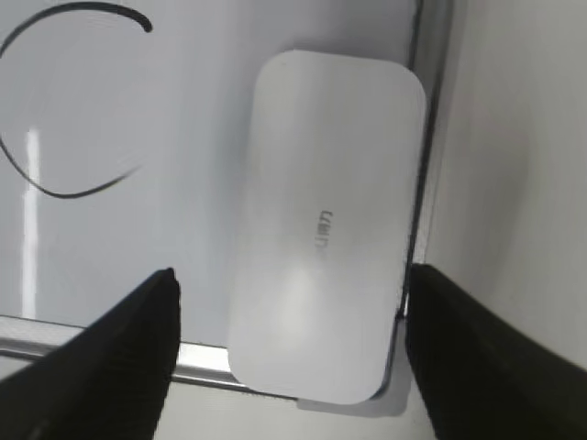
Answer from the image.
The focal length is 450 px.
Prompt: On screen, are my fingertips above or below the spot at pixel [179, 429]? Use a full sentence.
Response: In the photo, the fingertips are above the spot at pixel [179, 429].

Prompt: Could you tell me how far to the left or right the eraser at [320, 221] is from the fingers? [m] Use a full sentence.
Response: Relative to the jaws, the side-to-side position of the eraser at [320, 221] is 0.011 m right.

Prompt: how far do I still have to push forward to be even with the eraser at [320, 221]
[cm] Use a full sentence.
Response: The forward distance from the fingertips along the tool axis to the eraser at [320, 221] is 4.1 cm.

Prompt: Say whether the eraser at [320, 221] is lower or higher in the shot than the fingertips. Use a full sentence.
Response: In the shot, the eraser at [320, 221] appears higher than the fingertips.

